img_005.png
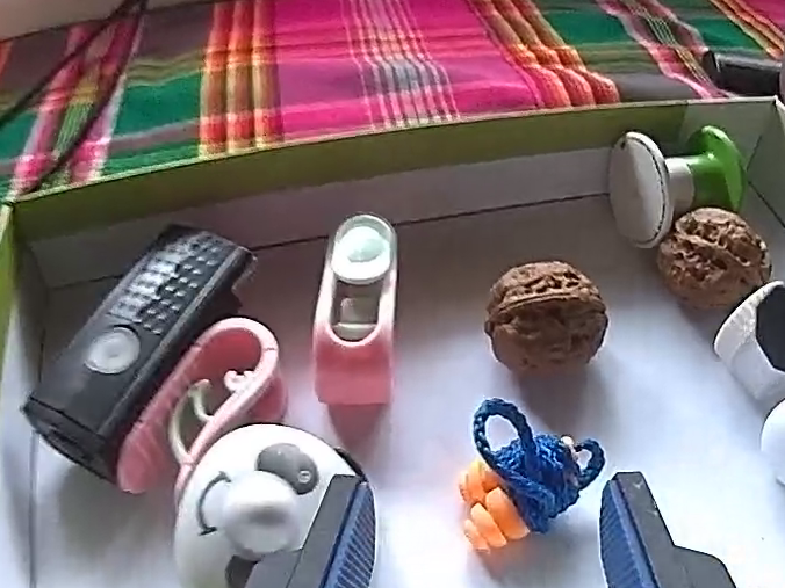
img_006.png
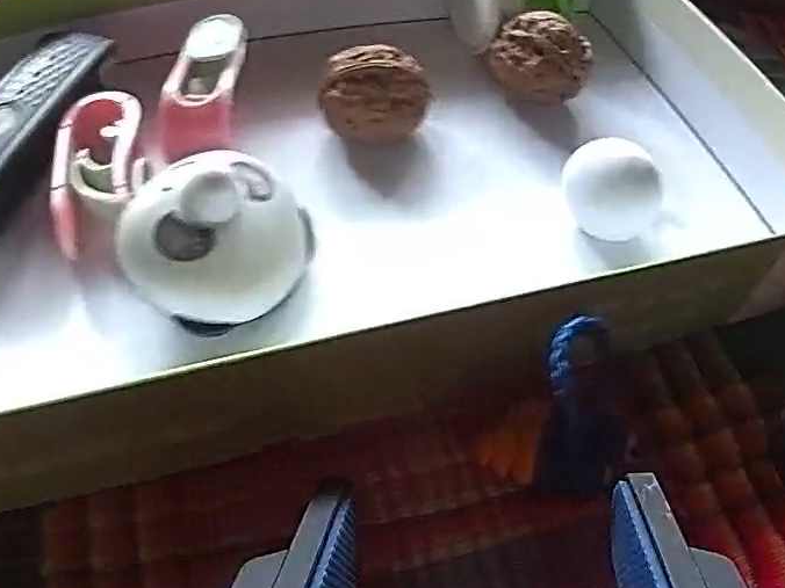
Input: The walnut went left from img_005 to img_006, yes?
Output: Yes
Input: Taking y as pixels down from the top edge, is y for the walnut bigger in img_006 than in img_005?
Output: No
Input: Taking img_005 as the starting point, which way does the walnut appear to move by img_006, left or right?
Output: Left
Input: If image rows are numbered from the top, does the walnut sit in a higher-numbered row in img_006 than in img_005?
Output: No
